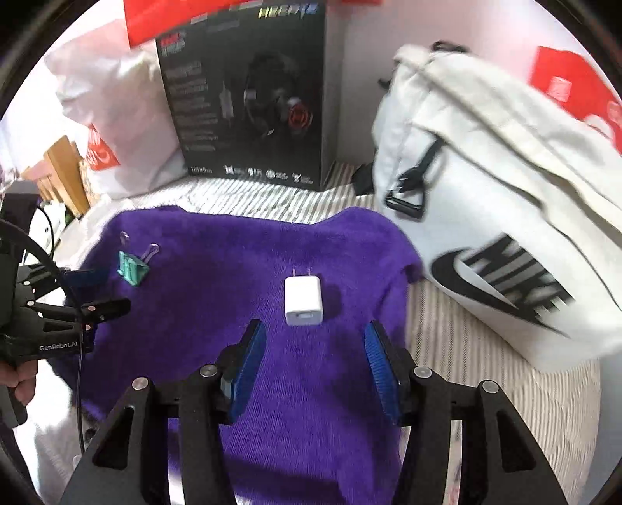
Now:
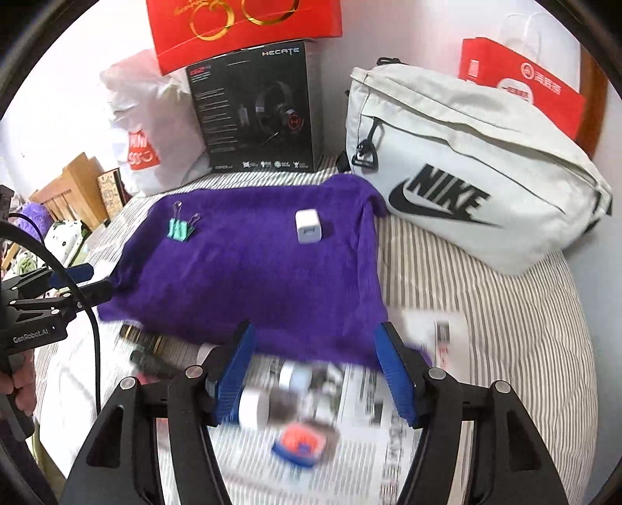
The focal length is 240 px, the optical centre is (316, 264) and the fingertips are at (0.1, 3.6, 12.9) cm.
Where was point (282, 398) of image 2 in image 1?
out of view
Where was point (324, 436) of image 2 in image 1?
out of view
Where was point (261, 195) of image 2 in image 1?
[239, 230]
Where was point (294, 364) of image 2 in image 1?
out of view
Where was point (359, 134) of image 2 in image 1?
[400, 155]
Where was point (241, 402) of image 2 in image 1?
out of view
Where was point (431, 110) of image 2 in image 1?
[521, 143]
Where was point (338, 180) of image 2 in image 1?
[357, 222]
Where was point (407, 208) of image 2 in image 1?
[454, 285]
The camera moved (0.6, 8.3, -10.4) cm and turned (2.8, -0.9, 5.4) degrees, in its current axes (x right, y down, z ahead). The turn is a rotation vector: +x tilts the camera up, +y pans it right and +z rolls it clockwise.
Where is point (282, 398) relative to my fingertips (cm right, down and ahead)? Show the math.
In image 1: out of view, so can't triangulate
Depth ≈ 17.9 cm
Right of the camera ≈ -2.9 cm
Down from the camera ≈ 11.4 cm
Offset = (right, down, depth) - fingertips = (-2.9, 11.4, 17.9) - (0.1, 3.6, 12.9) = (-3.0, 7.8, 5.0) cm
Between the fingers? no
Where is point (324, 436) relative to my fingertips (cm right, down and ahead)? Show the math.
In image 1: out of view, so can't triangulate
Depth ≈ 14.6 cm
Right of the camera ≈ 0.6 cm
Down from the camera ≈ 12.9 cm
Offset = (right, down, depth) - fingertips = (0.6, 12.9, 14.6) - (0.1, 3.6, 12.9) = (0.5, 9.3, 1.7) cm
Between the fingers? no
